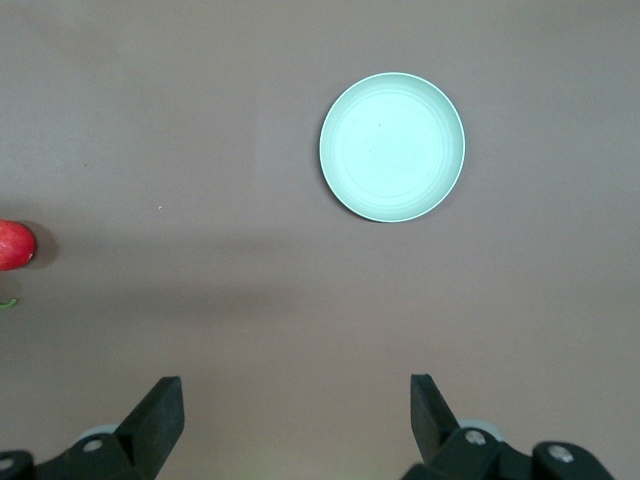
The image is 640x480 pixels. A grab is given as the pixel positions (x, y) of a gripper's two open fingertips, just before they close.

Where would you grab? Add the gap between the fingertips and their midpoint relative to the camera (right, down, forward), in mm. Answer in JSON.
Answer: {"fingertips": [[380, 234], [386, 193]], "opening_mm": 67, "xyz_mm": [98, -45, 625]}

